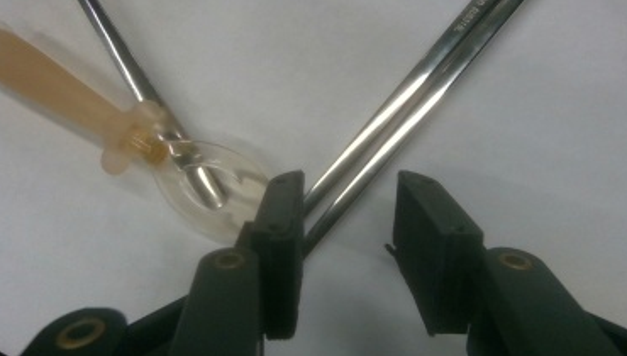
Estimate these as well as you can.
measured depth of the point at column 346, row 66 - 13.2 centimetres
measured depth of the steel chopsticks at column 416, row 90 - 12.7 centimetres
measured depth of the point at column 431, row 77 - 12.7 centimetres
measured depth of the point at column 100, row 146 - 13.7 centimetres
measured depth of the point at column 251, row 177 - 12.6 centimetres
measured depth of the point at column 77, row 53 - 14.6 centimetres
